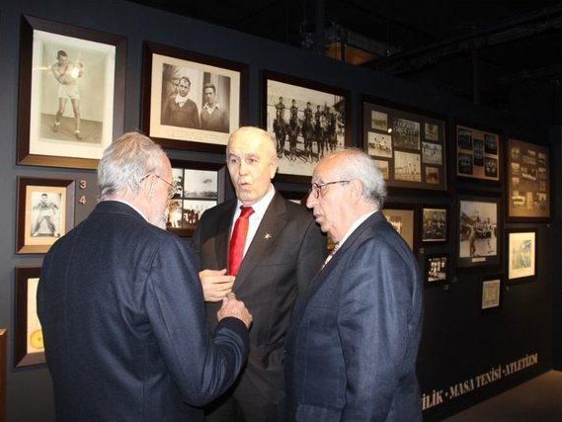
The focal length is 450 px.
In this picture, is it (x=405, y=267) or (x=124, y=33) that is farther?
(x=124, y=33)

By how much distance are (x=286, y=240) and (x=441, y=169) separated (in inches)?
98.2

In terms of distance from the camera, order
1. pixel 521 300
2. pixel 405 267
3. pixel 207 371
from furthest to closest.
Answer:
pixel 521 300 → pixel 405 267 → pixel 207 371

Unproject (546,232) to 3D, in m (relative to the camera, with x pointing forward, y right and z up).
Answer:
(5.32, 3.16, -0.26)

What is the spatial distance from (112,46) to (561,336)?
18.6 feet

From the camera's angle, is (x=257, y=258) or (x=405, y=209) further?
(x=405, y=209)

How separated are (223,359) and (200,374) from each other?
97 mm

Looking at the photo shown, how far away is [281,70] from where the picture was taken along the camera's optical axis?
2.98 meters

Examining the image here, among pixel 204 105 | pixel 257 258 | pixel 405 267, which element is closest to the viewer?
pixel 405 267

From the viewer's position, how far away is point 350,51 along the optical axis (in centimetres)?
624

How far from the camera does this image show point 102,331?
1.18 meters

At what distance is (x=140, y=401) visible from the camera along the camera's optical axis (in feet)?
4.01

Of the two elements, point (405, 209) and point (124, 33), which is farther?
point (405, 209)

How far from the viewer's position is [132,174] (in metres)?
1.31

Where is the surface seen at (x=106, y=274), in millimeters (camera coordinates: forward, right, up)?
(1189, -453, -164)

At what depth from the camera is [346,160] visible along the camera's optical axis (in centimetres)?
176

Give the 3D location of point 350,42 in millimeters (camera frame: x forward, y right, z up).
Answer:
(5821, 890, 2158)

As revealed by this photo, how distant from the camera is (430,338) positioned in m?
3.94

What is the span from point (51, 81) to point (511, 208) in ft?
14.6

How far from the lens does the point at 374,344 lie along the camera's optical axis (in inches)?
55.0

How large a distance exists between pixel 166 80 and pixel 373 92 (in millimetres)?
1753

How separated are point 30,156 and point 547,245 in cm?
544

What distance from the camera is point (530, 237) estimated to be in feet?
16.6
